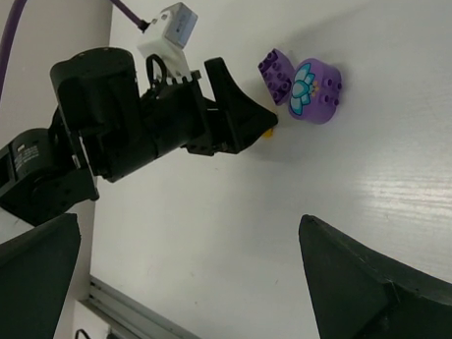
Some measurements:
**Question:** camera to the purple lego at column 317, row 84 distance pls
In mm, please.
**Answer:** about 378 mm

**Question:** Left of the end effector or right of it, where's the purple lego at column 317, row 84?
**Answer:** right

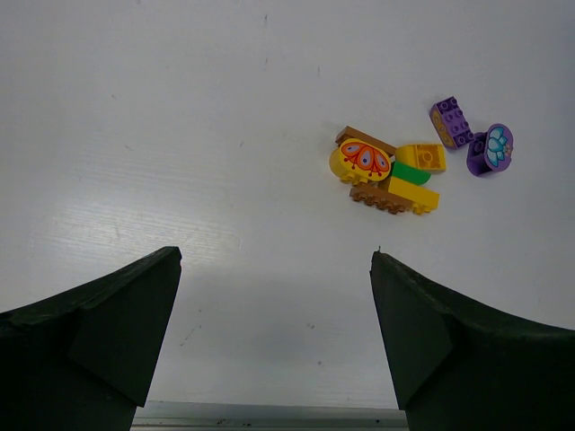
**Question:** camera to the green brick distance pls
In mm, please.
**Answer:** about 398 mm

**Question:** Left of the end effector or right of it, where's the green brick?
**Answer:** right

